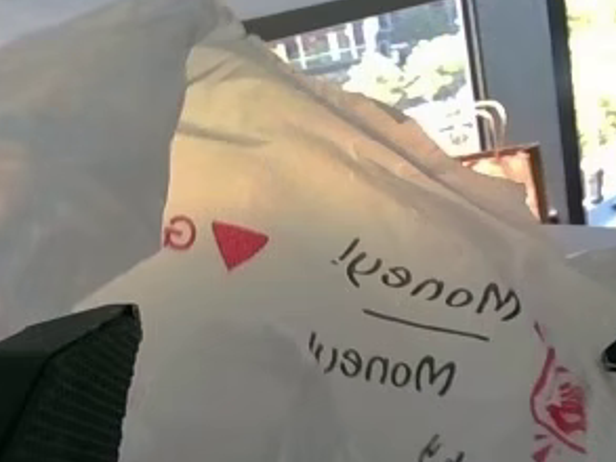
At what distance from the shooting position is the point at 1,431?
0.068m

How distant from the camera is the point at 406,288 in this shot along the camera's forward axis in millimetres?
241

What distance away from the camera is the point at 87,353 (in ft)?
0.277

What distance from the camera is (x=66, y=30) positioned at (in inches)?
7.57

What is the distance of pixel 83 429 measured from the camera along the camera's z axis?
3.21 inches

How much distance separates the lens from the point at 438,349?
0.785 feet

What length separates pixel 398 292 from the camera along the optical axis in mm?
240
